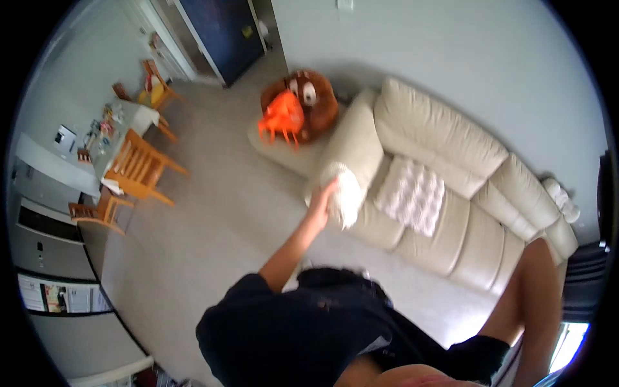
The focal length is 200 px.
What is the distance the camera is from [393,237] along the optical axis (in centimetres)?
117.1

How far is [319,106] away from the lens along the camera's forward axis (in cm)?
122.7

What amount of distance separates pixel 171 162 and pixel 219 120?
2.203 feet

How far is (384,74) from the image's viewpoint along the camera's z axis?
3.156 feet

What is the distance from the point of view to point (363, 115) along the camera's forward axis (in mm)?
1196

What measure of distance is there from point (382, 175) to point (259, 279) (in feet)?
3.55

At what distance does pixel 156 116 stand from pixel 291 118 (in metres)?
1.71

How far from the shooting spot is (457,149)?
101.1cm

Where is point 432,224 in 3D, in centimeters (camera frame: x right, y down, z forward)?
(77.3, 15.5, 108.0)

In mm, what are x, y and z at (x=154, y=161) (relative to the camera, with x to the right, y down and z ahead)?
(-1461, -366, 1407)

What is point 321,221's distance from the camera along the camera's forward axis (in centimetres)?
50.8

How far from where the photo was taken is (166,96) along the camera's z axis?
68.52 inches

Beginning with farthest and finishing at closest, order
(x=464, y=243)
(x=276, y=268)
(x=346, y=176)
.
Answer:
1. (x=464, y=243)
2. (x=346, y=176)
3. (x=276, y=268)

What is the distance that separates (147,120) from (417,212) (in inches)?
104.19

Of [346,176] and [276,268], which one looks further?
[346,176]

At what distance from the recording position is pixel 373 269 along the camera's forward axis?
1328mm

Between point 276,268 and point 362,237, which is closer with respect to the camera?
point 276,268

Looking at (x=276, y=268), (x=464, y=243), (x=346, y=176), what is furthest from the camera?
(x=464, y=243)

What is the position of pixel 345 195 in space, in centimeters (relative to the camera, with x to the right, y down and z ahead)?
(9.8, -1.3, 53.8)

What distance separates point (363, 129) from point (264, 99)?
0.73m

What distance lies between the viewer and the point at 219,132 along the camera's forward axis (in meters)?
1.83

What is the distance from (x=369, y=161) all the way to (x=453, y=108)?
679 mm
